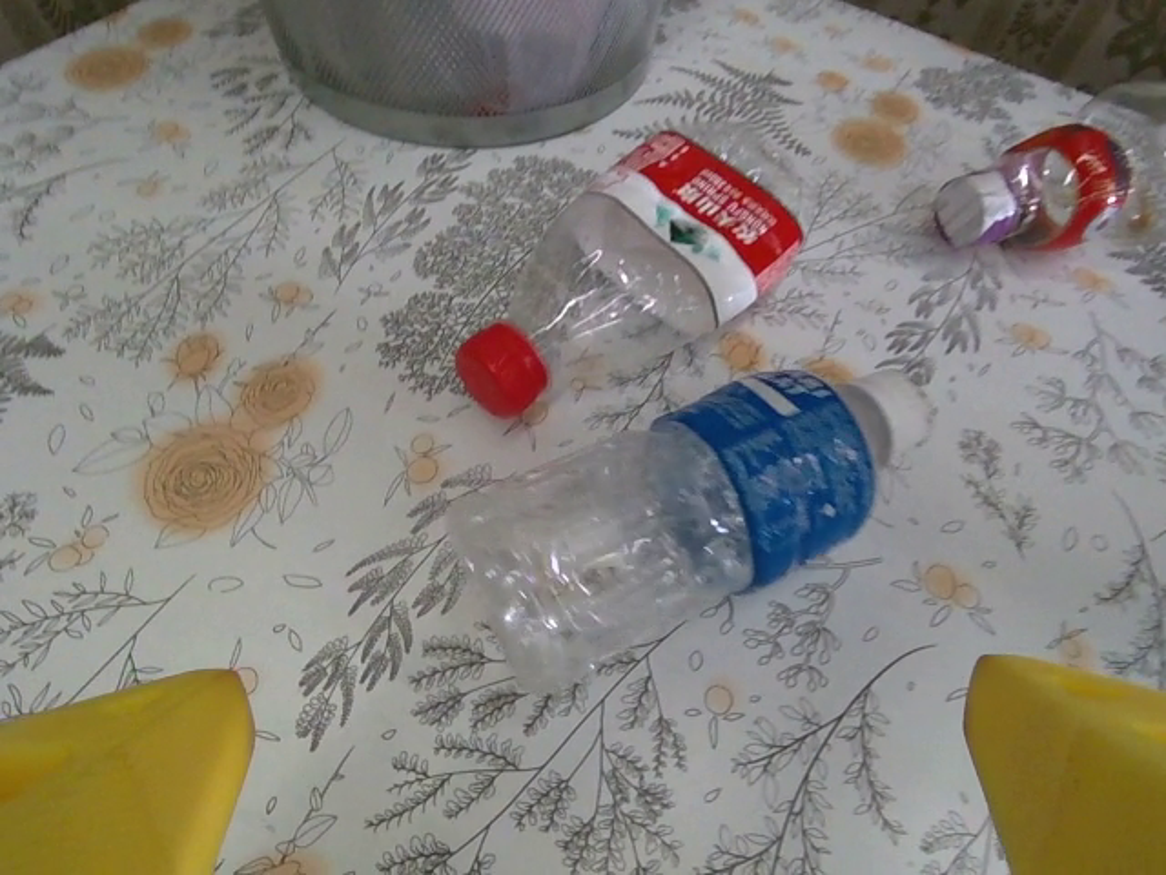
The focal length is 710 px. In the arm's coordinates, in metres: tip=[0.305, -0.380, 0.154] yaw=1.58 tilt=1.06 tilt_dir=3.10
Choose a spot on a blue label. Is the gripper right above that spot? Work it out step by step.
Blue label: at (786, 474)
Going straight down, the gripper lands at: (570, 820)
Gap right in the picture ≈ 0.057 m
Gap up in the picture ≈ 0.076 m
Picture right, in the arm's axes = (cos(yaw), sin(yaw)) = (cos(1.58), sin(1.58)) = (-0.009, 1.000)
Picture up, in the arm's axes = (-sin(yaw), cos(yaw)) = (-1.000, -0.009)
Move = gap right · picture right + gap up · picture up = 0.057 · (-0.009, 1.000) + 0.076 · (-1.000, -0.009) = (-0.077, 0.056) m
New position = tip + move = (0.305, -0.380) + (-0.077, 0.056) = (0.228, -0.324) m
Distance to move = √((-0.077)² + 0.056²) = 0.095 m
Lined up (within 0.02 m)? 0.095 ≥ 0.02, so no
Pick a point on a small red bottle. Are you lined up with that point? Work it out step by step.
Small red bottle: at (1048, 183)
Going straight down, the gripper lands at: (570, 820)
Gap right in the picture ≈ 0.209 m
Gap up in the picture ≈ 0.242 m
Picture right, in the arm's axes = (cos(yaw), sin(yaw)) = (cos(1.58), sin(1.58)) = (-0.009, 1.000)
Picture up, in the arm's axes = (-sin(yaw), cos(yaw)) = (-1.000, -0.009)
Move = gap right · picture right + gap up · picture up = 0.209 · (-0.009, 1.000) + 0.242 · (-1.000, -0.009) = (-0.244, 0.207) m
New position = tip + move = (0.305, -0.380) + (-0.244, 0.207) = (0.061, -0.173) m
Distance to move = √((-0.244)² + 0.207²) = 0.320 m
Lined up (within 0.02 m)? 0.320 ≥ 0.02, so no
